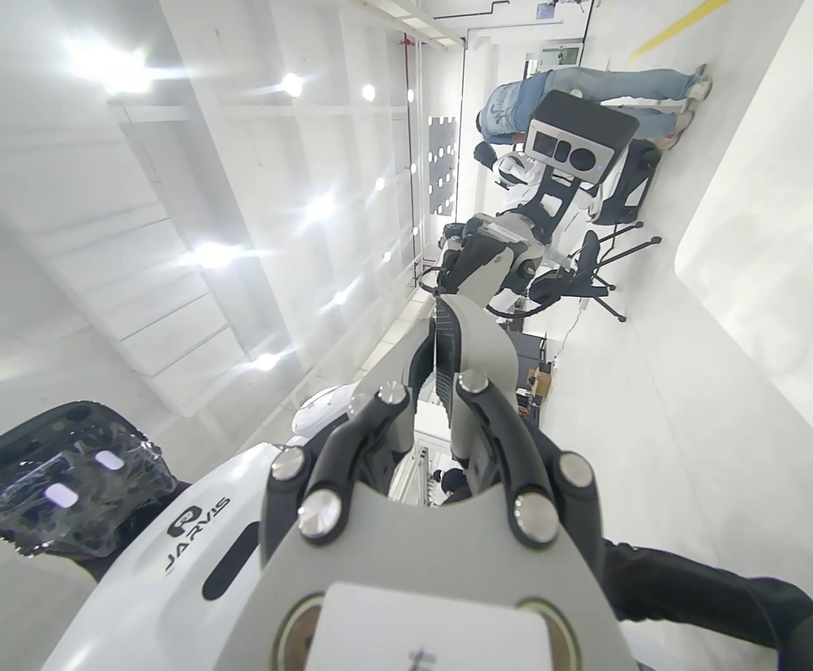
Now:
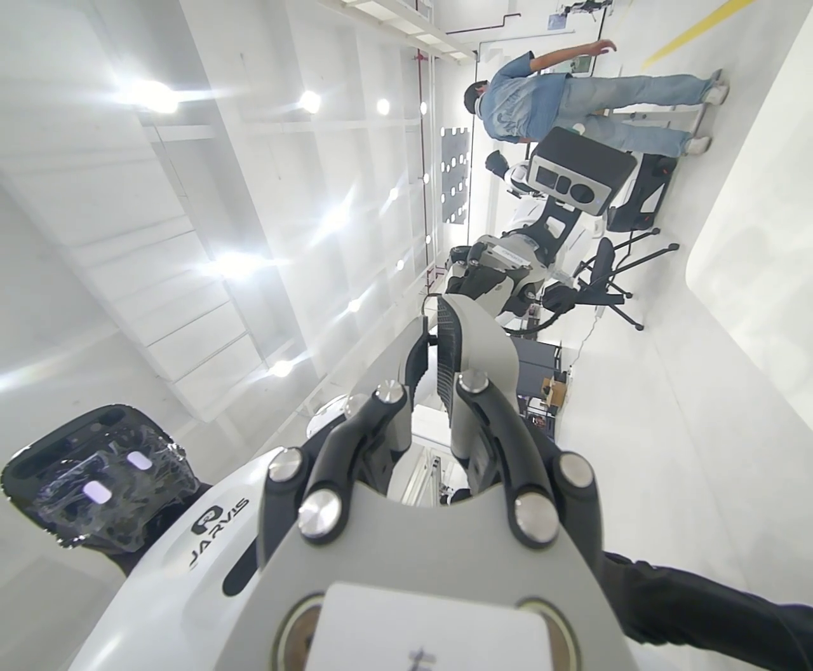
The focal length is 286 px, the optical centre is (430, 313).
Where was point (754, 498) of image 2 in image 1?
[729, 481]
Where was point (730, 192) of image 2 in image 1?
[720, 180]
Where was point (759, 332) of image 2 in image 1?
[749, 319]
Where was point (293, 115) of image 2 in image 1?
[274, 98]
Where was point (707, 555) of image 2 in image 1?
[683, 535]
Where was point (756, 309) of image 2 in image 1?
[746, 296]
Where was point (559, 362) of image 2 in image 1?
[544, 353]
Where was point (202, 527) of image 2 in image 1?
[179, 529]
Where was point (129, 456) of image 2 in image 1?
[98, 456]
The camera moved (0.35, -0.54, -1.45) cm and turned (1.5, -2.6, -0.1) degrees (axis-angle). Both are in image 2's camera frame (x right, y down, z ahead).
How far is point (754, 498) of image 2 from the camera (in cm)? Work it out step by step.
Match in image 1: (729, 481)
Lens distortion: small
With the camera's turn undone = (729, 481) rotated by (-1.5, 2.6, 0.1) degrees = (763, 501)
Shift in x = 763 - 754 = 9 px, too small to triangulate
Estimated depth ≈ 100.1 cm
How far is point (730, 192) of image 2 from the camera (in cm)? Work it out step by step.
Match in image 1: (720, 180)
Lens distortion: small
With the camera's turn undone = (720, 180) rotated by (-1.5, 2.6, 0.1) degrees = (744, 183)
Shift in x = 744 - 730 = 14 px
Pixels from centre = 744 - 430 = 314 px
Depth = (focal length * move right - pixels from centre * move ahead) / shift = (286 * 0.35 - 314 * (-1.45)) / 14 = (100.1 - (-455.3)) / 14 = 555.4 / 14 = 39.7 cm
